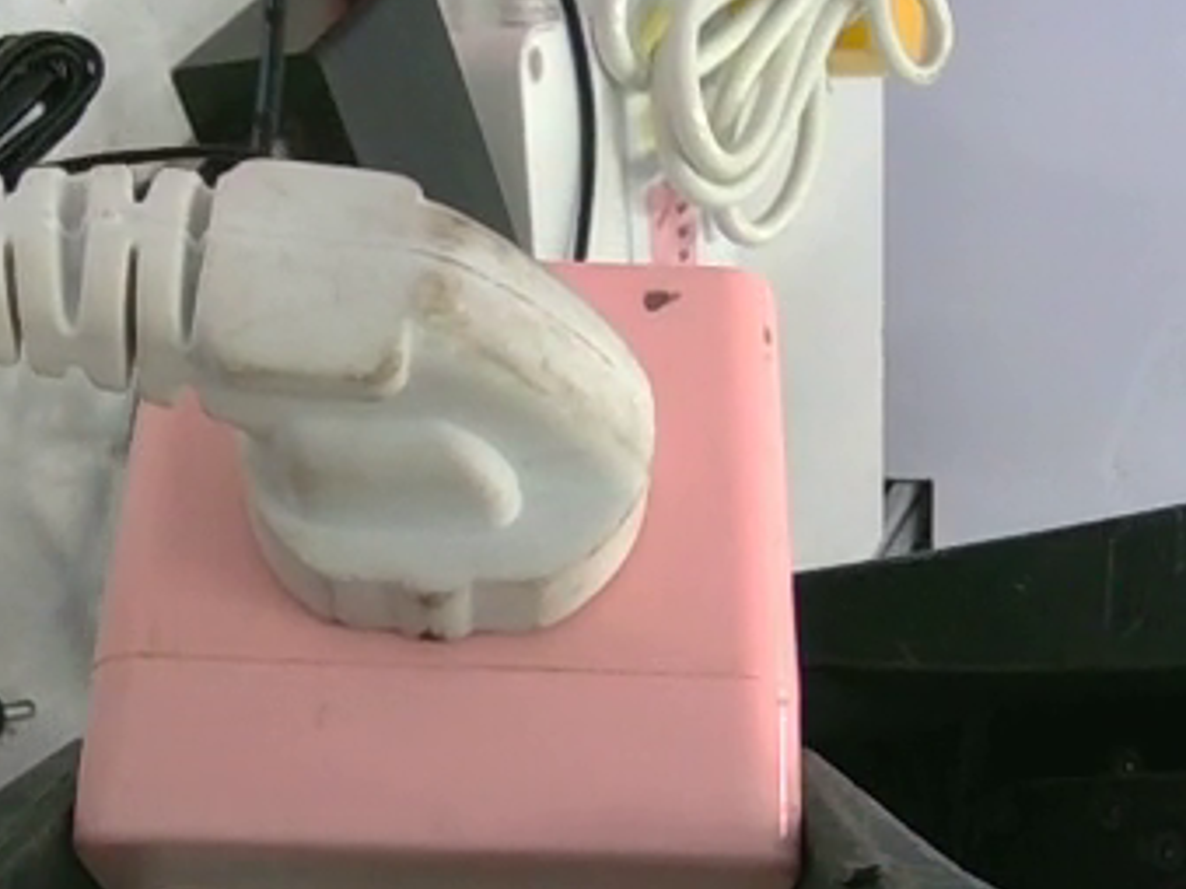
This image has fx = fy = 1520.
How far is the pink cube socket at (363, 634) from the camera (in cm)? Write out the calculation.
Actual size: about 5.7 cm
Endpoints: (101, 627), (793, 648)
Apparent size = sqrt((793 - 101)^2 + (648 - 627)^2) = 692 px
Depth = focal length * actual size / apparent size = 1520 * 5.7 / 692 = 12.5 cm
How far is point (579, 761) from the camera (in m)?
0.120
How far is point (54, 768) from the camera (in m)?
0.132
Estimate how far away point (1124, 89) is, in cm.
71.2
